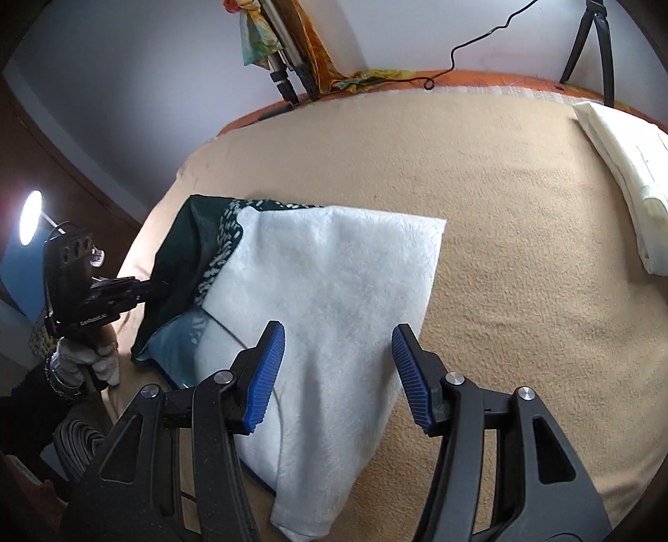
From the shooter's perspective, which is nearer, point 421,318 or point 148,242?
point 421,318

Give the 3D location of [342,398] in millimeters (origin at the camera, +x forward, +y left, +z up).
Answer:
(121, -3, -69)

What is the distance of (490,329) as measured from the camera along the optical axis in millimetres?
114

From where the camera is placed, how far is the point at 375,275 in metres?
0.146

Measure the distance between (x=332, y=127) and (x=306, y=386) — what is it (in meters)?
0.272

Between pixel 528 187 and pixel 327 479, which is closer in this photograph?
pixel 327 479

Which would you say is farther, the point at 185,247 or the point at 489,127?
the point at 185,247

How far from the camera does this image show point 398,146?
213mm

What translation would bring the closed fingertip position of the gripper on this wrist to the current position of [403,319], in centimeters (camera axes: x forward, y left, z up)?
(0.3, -3.5, 0.8)

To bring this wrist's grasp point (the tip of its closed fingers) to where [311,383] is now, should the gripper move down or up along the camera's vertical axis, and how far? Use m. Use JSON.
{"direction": "down", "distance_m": 0.028}

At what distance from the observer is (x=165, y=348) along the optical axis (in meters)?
0.181

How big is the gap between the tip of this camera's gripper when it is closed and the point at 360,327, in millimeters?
15

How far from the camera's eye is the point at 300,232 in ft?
0.562

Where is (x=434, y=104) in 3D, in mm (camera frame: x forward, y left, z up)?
(235, -111, 184)

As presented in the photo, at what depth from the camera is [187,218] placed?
0.786ft

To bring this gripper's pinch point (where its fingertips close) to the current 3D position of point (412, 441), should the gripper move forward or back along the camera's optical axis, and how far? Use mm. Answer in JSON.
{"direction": "back", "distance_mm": 28}

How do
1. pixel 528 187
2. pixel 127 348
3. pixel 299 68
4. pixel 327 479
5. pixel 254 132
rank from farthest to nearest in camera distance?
pixel 254 132 > pixel 299 68 > pixel 127 348 > pixel 528 187 > pixel 327 479

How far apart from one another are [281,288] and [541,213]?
7.29 inches

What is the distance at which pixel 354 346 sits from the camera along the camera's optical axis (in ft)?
0.437

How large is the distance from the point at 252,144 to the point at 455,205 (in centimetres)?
30.9

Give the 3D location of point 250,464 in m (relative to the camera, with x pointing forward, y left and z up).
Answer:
(0.118, 0.053, -0.123)

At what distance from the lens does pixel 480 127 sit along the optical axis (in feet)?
0.622

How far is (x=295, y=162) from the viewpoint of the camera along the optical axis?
26.2 cm

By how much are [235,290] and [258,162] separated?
0.648ft

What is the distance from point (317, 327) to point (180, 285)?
0.517 ft

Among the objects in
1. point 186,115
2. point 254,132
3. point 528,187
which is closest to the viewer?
point 528,187

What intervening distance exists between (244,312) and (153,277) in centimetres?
15.3
